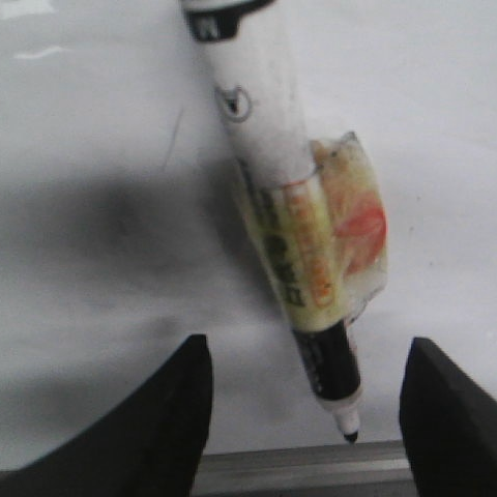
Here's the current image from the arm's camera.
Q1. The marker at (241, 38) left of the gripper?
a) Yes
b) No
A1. a

